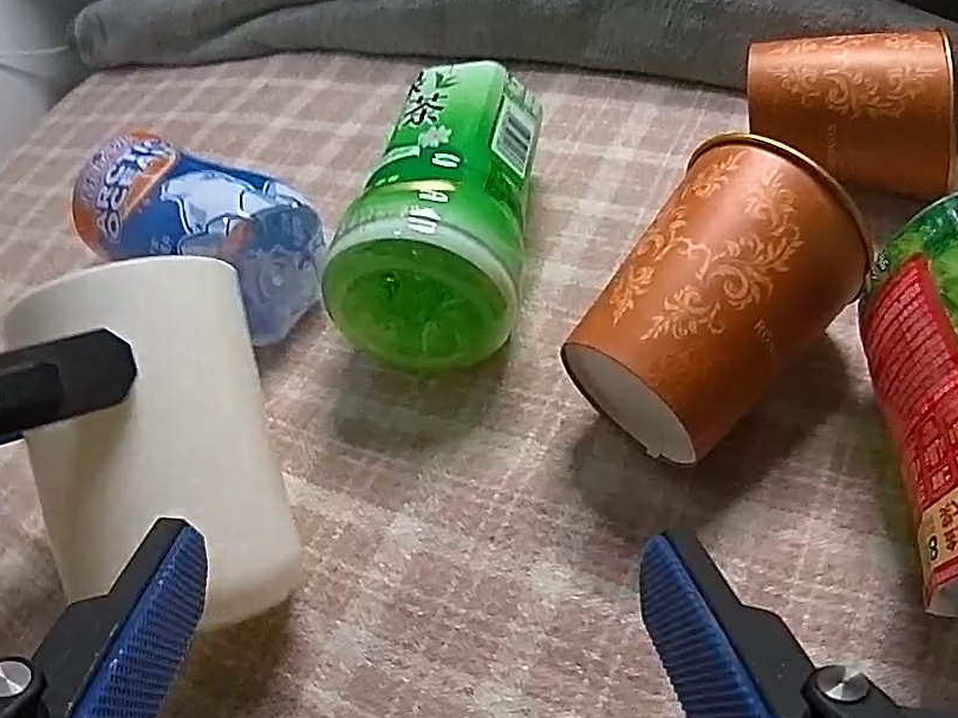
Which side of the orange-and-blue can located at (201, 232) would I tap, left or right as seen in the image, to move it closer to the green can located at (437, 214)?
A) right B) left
B)
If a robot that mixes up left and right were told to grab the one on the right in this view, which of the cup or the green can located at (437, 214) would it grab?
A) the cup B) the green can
A)
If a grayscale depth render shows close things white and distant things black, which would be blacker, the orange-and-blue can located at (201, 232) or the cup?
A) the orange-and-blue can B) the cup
A)
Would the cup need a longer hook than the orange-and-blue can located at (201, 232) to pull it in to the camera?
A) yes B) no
B)
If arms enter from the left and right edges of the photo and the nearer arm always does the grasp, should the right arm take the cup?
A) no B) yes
A)
